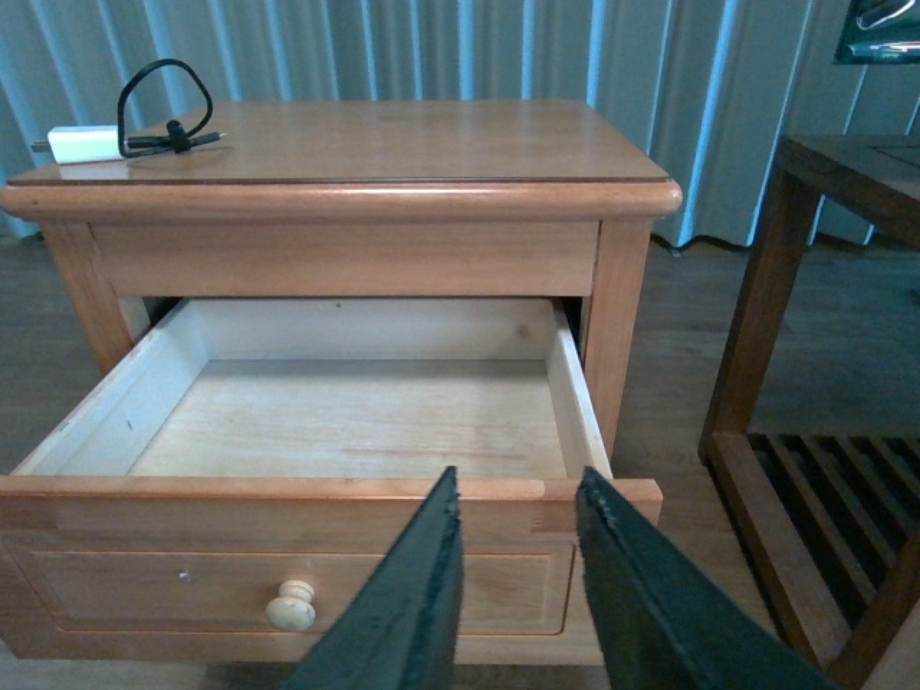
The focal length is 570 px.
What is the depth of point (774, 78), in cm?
141.0
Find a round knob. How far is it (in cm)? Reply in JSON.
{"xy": [289, 611], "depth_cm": 28.9}
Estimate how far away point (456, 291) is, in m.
0.44
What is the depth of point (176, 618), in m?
0.32
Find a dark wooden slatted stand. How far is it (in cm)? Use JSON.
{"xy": [825, 506], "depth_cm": 74.1}
